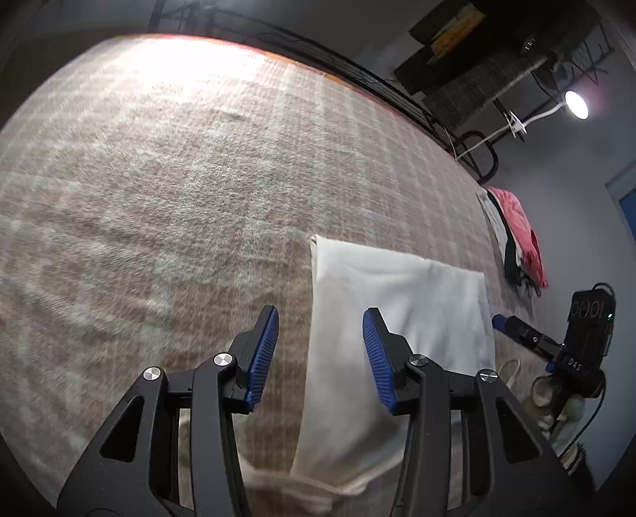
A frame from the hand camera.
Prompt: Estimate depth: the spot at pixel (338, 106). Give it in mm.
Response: It's 277 millimetres away.

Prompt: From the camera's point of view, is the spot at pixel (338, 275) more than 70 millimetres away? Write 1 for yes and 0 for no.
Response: 1

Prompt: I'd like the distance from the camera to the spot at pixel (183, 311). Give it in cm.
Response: Looks like 10.9 centimetres.

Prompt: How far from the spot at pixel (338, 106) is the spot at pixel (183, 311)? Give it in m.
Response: ~0.292 metres

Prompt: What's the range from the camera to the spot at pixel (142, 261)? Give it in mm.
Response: I'd say 108 millimetres.

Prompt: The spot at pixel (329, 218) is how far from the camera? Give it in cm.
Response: About 18.3 centimetres from the camera.

